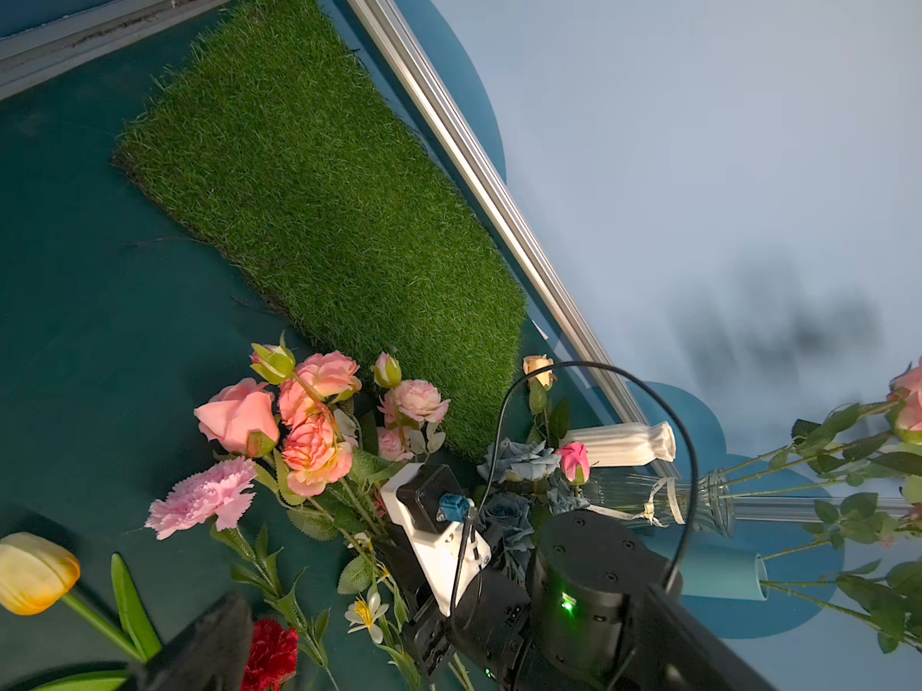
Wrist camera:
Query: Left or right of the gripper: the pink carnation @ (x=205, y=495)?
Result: left
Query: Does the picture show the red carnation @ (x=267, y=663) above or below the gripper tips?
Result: below
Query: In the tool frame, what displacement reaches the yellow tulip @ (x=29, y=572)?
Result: 23.3 cm to the left, 10.3 cm down, 8.4 cm forward
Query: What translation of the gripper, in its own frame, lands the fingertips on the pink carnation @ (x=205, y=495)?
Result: 15.4 cm to the left, 9.2 cm down, 12.9 cm forward
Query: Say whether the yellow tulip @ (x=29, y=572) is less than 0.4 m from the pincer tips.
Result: yes
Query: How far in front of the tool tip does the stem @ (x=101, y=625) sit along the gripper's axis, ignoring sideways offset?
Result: 9.0 cm
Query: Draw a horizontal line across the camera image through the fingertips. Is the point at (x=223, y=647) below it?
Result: yes
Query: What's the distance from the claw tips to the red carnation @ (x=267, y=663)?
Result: 4.1 cm
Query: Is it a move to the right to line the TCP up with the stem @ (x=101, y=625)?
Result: no
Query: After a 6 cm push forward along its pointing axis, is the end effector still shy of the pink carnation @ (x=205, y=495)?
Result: yes
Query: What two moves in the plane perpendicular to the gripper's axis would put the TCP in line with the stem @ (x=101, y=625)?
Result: 21.8 cm to the left, 15.8 cm down
